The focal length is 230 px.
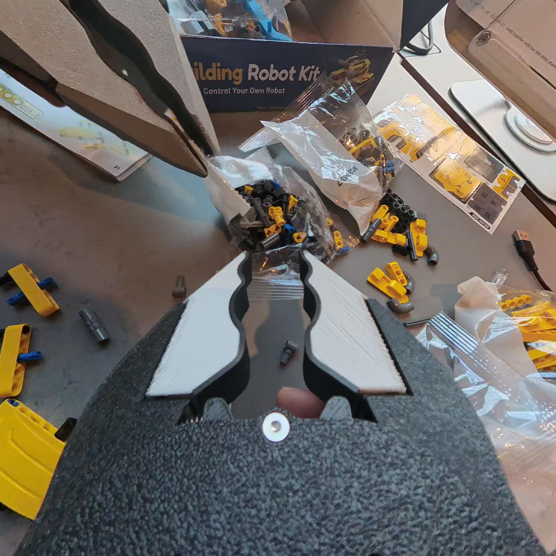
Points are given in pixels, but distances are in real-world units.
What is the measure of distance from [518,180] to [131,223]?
1.450 feet

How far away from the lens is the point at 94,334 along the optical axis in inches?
5.64

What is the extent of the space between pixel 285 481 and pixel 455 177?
13.73 inches

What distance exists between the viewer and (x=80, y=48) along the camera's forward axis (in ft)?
0.311

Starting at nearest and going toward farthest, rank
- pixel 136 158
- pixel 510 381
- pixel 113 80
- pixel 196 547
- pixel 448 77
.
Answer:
pixel 196 547
pixel 113 80
pixel 510 381
pixel 136 158
pixel 448 77

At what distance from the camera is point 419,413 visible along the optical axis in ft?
0.191

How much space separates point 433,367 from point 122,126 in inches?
6.22

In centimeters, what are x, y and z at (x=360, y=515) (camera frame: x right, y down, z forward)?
(1.4, 4.1, 4.0)

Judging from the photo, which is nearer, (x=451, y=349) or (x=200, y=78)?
(x=451, y=349)

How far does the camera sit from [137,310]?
0.158 meters

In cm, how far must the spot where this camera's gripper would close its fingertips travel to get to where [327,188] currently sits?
8.9

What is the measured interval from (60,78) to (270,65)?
0.184 metres

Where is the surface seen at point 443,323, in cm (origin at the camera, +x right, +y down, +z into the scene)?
(10.7, 2.9, 15.1)

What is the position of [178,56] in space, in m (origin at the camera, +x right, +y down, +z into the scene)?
(-0.047, -0.105, 0.110)

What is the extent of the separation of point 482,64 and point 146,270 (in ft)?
1.325

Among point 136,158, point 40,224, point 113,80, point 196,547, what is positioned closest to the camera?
point 196,547

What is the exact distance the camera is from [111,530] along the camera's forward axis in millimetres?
38

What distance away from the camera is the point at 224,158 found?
0.525 feet

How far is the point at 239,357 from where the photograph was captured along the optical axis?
71 mm

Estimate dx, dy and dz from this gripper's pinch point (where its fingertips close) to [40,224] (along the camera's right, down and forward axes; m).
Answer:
(-0.169, -0.024, 0.013)

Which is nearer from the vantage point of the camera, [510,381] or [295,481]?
[295,481]

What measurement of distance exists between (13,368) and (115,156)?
0.166 meters

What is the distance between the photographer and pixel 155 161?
20.4cm

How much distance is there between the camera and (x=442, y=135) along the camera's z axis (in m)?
0.301

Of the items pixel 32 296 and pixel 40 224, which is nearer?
pixel 32 296

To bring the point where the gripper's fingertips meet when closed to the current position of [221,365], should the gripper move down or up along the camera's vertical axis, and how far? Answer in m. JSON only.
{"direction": "down", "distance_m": 0.040}

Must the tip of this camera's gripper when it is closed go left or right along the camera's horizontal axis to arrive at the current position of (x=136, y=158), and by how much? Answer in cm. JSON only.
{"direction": "left", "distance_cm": 12.0}
